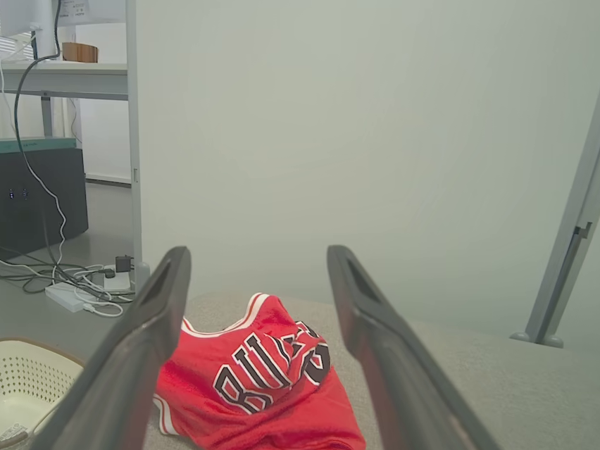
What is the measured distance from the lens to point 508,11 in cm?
66.3

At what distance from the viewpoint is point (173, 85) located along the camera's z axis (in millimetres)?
802

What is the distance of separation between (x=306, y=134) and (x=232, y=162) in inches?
7.41

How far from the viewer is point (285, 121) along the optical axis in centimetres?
78.1

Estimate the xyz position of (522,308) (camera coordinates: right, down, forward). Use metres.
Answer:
(0.489, 0.183, 0.794)

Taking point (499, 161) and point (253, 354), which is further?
point (499, 161)

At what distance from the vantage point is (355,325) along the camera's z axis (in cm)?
8.0

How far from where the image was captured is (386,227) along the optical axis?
2.632 ft

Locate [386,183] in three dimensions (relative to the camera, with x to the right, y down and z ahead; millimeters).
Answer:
(187, -91, 780)

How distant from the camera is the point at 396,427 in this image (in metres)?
0.06

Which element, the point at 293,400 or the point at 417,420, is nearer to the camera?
the point at 417,420

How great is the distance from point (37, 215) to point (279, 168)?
137.7cm

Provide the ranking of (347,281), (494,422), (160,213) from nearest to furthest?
(347,281)
(494,422)
(160,213)

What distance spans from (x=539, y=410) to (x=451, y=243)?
17.77 inches

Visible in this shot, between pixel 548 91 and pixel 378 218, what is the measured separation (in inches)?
15.49

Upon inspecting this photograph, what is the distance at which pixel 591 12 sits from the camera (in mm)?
640

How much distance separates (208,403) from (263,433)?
0.05 meters

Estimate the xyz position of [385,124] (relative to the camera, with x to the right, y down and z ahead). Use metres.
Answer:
(0.178, -0.212, 0.750)

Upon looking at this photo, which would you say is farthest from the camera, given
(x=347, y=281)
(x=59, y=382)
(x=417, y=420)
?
(x=59, y=382)

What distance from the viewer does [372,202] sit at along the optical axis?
31.28 inches

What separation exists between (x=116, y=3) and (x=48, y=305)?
0.99 m

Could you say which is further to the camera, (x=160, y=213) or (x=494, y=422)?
(x=160, y=213)

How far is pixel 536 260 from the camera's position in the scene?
76.4 centimetres
